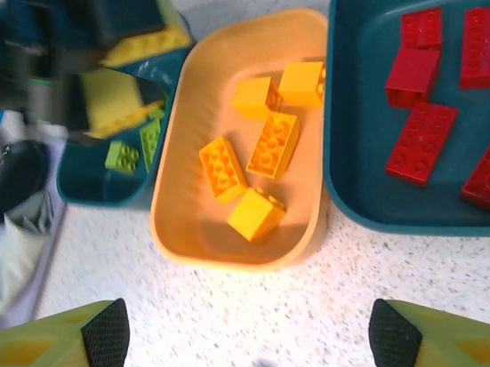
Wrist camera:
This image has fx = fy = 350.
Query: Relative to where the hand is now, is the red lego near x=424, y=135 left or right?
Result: right
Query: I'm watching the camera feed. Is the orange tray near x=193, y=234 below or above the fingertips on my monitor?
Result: above
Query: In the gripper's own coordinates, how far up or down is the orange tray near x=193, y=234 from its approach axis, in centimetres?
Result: 13.1 centimeters down
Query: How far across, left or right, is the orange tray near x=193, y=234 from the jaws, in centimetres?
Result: 5.4 centimeters to the left
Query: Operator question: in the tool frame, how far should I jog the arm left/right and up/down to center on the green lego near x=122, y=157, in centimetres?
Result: 15.4 centimeters to the left; 8.5 centimeters down
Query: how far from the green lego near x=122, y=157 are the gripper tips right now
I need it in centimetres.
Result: 38.1 centimeters
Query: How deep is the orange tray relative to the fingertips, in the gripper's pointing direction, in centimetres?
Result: 23.5 centimeters
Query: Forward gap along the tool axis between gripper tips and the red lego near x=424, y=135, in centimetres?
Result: 19.5 centimeters
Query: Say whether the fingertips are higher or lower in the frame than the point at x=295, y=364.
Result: higher
